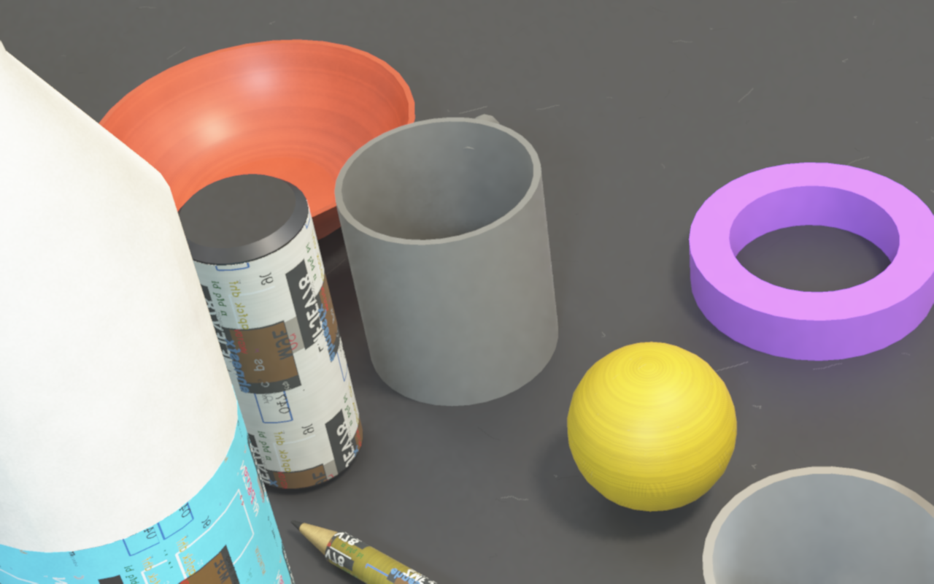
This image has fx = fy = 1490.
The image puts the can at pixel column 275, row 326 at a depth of 571mm.
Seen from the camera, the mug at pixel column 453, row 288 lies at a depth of 616mm.
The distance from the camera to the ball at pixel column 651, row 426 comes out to 560mm.
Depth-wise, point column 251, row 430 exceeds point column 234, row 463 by 164mm.
